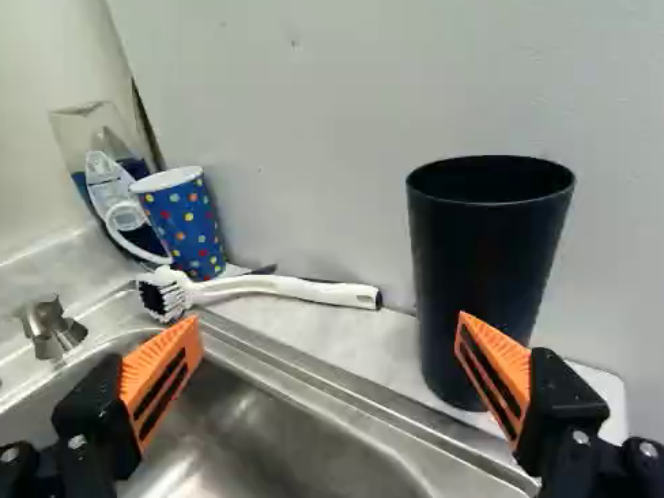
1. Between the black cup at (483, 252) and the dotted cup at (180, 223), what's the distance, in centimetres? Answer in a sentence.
In the real scene, the black cup at (483, 252) and the dotted cup at (180, 223) are separated by 34.8 cm, point to point.
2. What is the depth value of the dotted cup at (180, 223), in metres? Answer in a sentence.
The distance between the lens and the dotted cup at (180, 223) is 0.393 m.
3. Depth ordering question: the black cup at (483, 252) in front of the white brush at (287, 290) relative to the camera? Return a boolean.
true
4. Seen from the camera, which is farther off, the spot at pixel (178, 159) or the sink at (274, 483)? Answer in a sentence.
Of the spot at pixel (178, 159) and the sink at (274, 483), the more distant from the viewpoint is the spot at pixel (178, 159).
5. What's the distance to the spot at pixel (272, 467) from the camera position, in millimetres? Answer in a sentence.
Relative to the camera, the spot at pixel (272, 467) sits at a depth of 351 mm.
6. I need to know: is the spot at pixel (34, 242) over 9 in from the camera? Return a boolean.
true
